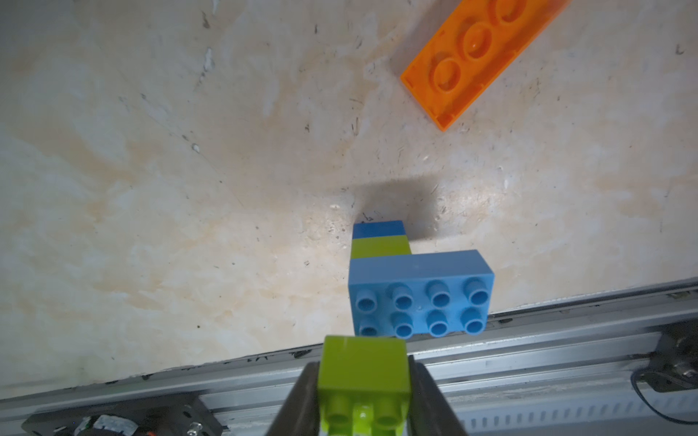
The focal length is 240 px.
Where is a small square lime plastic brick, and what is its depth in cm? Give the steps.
Position in the image: (364, 389)
Edge pixels: (317, 385), (410, 388)
Size in the image = √((410 - 317)² + (388 - 385)²) = 93 px
Real size ≈ 3.0 cm
Depth = focal length × real size / size in the image = 240 × 3.0 / 93 = 7.7 cm
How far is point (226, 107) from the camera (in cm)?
12.5
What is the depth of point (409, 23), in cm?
10.9
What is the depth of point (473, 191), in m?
0.142
